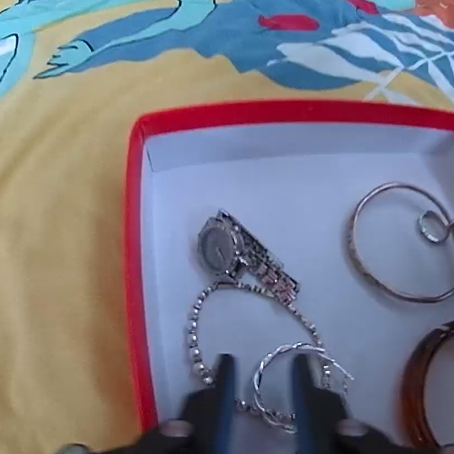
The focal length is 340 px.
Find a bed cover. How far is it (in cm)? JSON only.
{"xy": [15, 313], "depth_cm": 13.3}
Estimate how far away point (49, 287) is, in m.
0.14
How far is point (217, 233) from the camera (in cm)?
15.3
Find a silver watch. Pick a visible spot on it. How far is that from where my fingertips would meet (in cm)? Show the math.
Where the fingertips would meet: pixel (263, 364), depth ≈ 13.1 cm
Silver watch: pixel (229, 251), depth ≈ 15.1 cm
Forward = object depth - fingertip depth = 15.1 - 13.1 = 2.0 cm
Right of the fingertips ≈ -1.5 cm
Down from the fingertips ≈ -4.6 cm
Straight-line distance = √(forward² + right² + down²) = √(2.0² + (-1.5)² + (-4.6)²) = 5.2 cm
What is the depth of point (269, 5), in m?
0.29
